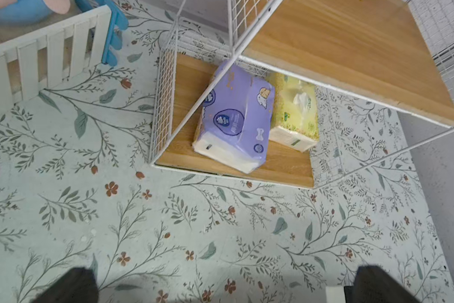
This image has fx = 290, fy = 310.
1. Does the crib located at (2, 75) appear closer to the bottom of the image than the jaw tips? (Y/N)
N.
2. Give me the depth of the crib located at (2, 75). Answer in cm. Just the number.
29.5
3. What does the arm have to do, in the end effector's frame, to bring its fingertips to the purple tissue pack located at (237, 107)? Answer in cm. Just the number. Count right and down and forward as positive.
[0.6, 9.2, 32.8]
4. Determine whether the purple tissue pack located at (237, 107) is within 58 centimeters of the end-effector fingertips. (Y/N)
Y.
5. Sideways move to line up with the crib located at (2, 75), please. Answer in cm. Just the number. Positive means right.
-23.5
